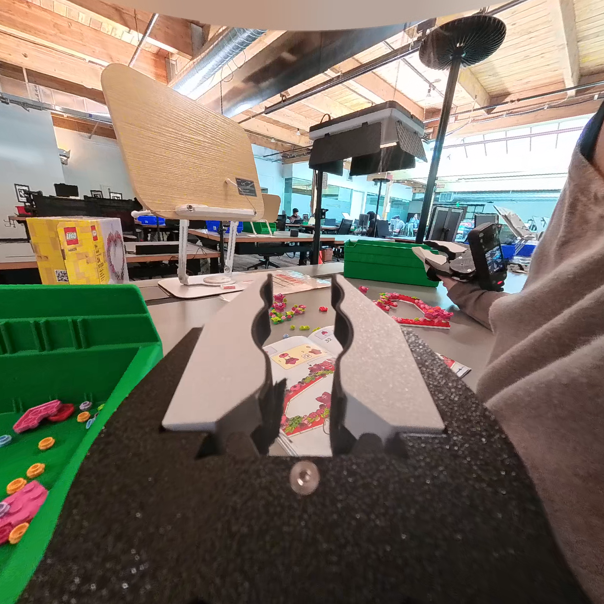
### How far is the grey-sleeved forearm at (470, 300) beyond the open printed instruction booklet at (304, 385) as seen from the camera in centimetres? Roughly is fine. Just the number.
23

### Determine whether the point at (146, 334) or the point at (510, 22) is closer to the camera.
point at (146, 334)

### Quick one: depth of the yellow Lego box at (75, 251) in centimetres? Roughly is fine. Just the number.
31

### how far away is the grey table at (183, 313) from the grey-sleeved forearm at (470, 300)
In centimetres, please. Roughly is fine. Just the number.
52

### What's the distance from my viewpoint to the grey table at (183, 313) in centimetres? Roughly is fine. Just the number.
42

### depth check: the point at (591, 498) beyond the point at (90, 49)? True or false?
False.

### Distance of the point at (90, 49) relative to the point at (510, 22) in centimetres? Roughly is fine. Just the number.
589

### From this vantage point, how far off is the point at (155, 31) in centimetres? Roughly is fine. Just the number.
336

